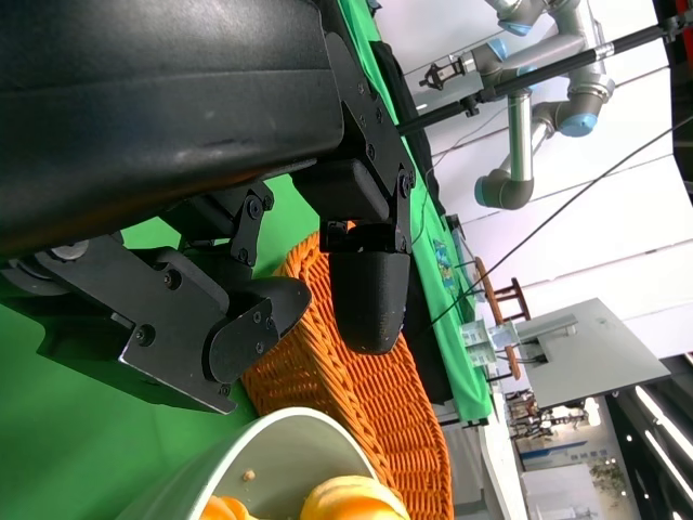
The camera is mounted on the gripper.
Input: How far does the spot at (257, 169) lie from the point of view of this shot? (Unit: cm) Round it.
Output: 7
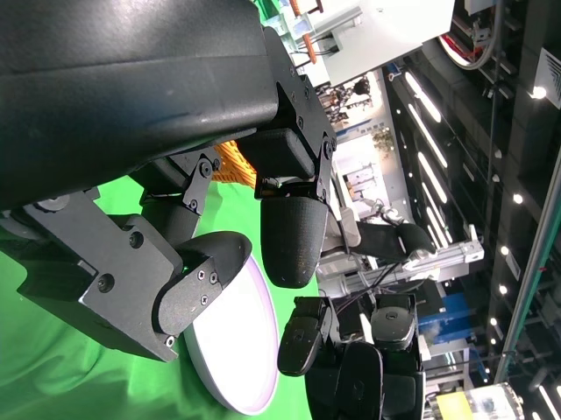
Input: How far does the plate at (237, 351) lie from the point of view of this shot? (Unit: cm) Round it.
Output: 38
